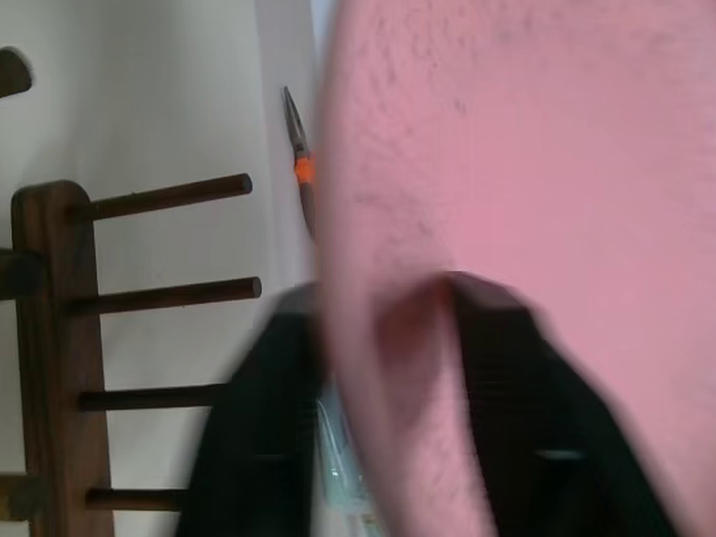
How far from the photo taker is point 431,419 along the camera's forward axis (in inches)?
3.96

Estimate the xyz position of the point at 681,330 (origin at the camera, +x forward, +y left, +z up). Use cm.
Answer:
(16.0, -9.8, -1.9)

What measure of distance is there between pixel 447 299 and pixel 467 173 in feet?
0.108

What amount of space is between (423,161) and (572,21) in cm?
6.6

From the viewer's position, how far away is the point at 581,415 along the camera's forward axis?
0.070 m

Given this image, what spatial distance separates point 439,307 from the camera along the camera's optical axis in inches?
4.03

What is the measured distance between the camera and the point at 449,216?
10.8 centimetres

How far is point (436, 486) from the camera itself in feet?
0.324

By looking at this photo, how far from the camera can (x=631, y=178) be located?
0.152 metres

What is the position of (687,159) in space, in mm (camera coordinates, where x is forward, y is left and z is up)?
(162, -101, 33)

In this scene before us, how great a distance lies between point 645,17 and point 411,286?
0.366ft

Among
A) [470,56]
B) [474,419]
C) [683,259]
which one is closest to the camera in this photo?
[474,419]

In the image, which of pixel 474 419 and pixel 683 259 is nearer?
pixel 474 419

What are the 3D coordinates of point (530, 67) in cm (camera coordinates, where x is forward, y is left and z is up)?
(12.6, -4.1, 4.8)

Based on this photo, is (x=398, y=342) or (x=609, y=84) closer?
(x=398, y=342)

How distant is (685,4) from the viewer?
15.0 centimetres

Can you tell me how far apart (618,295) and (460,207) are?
0.066 metres

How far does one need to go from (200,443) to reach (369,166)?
52mm

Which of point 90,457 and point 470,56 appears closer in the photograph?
point 470,56

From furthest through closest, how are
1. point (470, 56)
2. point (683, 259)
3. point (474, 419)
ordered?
1. point (683, 259)
2. point (470, 56)
3. point (474, 419)

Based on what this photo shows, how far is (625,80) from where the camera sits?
0.148m

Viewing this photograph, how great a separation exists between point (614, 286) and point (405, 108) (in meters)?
0.086

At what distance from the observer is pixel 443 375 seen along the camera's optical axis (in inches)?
4.07
